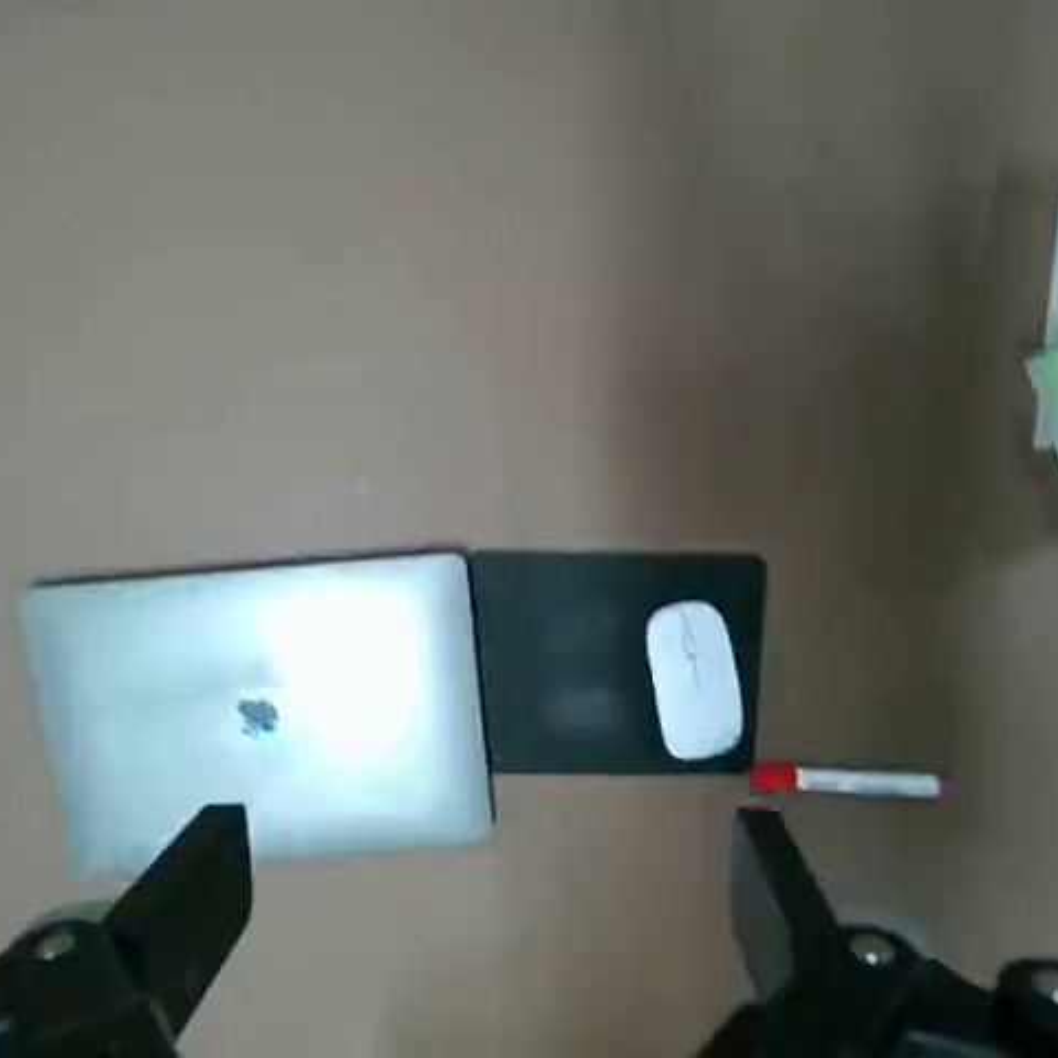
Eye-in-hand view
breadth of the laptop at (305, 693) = 8.2 inches
